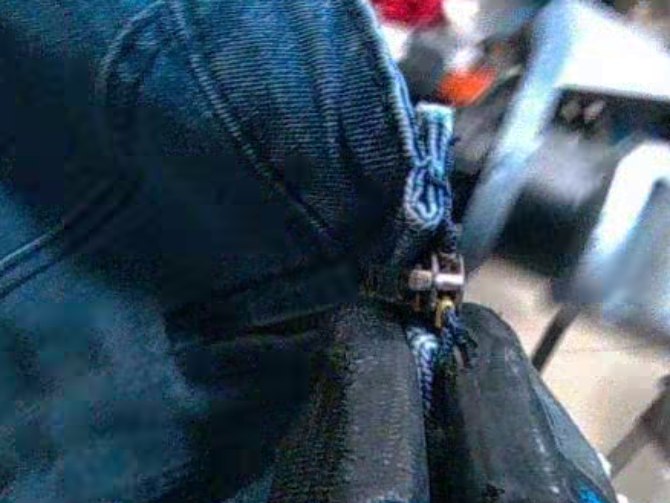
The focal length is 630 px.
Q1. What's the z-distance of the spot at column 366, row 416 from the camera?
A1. In this image, the depth of the spot at column 366, row 416 is roughly 0.063m.

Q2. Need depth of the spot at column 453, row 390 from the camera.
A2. The spot at column 453, row 390 has a depth from the camera of 0.071m.

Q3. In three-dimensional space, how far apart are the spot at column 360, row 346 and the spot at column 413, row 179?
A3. Between the spot at column 360, row 346 and the spot at column 413, row 179, the distance is 0.027m.

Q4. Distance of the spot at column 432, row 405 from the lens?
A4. The range from the camera to the spot at column 432, row 405 is 0.076m.

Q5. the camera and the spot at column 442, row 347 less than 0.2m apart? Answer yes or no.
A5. yes

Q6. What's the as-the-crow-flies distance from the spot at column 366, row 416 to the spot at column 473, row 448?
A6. Between the spot at column 366, row 416 and the spot at column 473, row 448, the distance is 0.012m.

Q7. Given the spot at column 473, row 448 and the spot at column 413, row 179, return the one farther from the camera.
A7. Out of the spot at column 473, row 448 and the spot at column 413, row 179, the one further from the camera is the spot at column 413, row 179.

